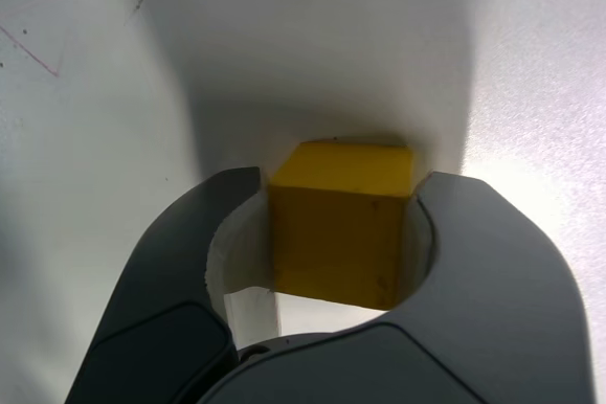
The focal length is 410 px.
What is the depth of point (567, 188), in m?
0.124
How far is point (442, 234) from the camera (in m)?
0.080
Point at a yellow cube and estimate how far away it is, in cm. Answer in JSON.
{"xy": [339, 222], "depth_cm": 10.9}
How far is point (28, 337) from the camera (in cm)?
26.3
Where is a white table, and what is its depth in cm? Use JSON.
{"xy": [66, 85], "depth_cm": 16.3}
